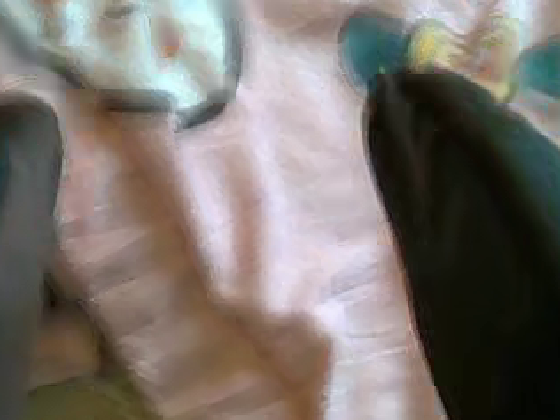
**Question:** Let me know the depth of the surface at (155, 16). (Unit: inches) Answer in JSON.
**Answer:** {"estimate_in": 13.4}

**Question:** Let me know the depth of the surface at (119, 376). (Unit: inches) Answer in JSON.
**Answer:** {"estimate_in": 12.5}

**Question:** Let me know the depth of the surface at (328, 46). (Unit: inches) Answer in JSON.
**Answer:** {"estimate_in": 15.5}

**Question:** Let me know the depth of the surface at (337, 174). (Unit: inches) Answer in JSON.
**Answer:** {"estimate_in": 14.0}

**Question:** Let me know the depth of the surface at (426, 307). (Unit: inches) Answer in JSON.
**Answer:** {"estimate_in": 3.3}

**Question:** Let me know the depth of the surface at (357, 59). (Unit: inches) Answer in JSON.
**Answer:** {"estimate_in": 15.4}

